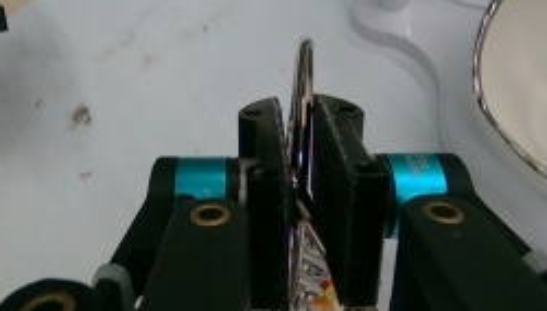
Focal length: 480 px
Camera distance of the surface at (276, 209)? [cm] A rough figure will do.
Roughly 8 centimetres.
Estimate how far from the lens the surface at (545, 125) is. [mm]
The camera is 268 millimetres from the surface at (545, 125).
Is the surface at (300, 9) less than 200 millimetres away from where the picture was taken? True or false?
false
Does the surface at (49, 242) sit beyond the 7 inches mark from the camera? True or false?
true
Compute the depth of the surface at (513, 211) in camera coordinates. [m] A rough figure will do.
Its depth is about 0.26 metres.
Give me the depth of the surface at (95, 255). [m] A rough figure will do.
Approximately 0.33 metres.
